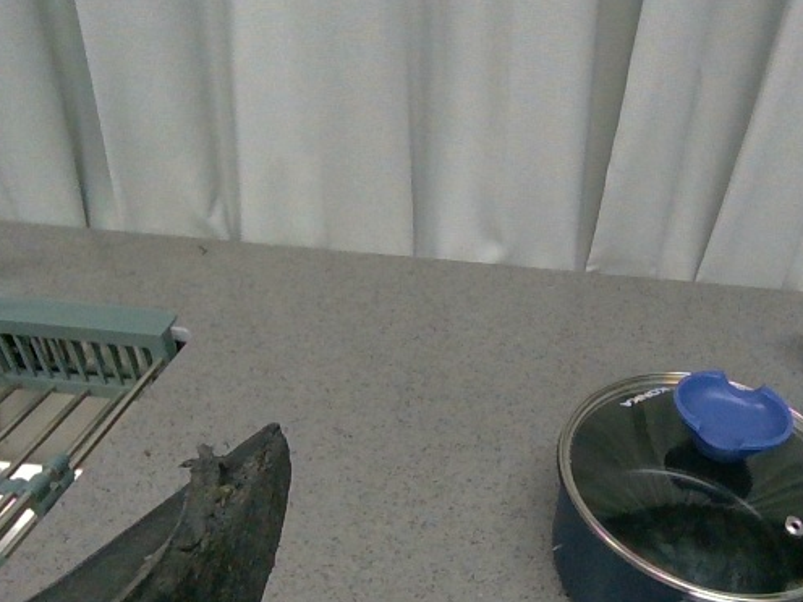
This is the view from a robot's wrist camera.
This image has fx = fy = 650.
Operator: How far ahead, along the approach direction, is the pot at (625,580) from the gripper fingers?
Robot: 13.8cm
Operator: How much left-right adjustment before the fingers are lined up with the pot at (625,580)?
Robot: right by 5.5cm
Operator: In the gripper's own coordinates, how far up or down is the pot at (625,580) from its approach axis?
Robot: down by 20.3cm
